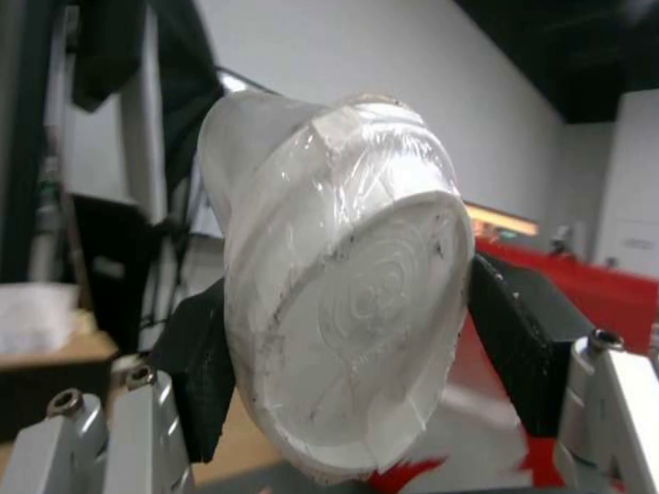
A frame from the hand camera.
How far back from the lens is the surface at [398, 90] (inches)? Maybe 97.5 in.
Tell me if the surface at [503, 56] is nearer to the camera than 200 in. Yep.
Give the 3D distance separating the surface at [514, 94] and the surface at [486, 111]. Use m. ~0.329 m
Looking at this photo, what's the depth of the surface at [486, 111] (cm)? Somewhere near 277.1 cm.
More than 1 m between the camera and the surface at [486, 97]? Yep.
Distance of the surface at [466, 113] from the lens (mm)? Maybe 2705 mm.
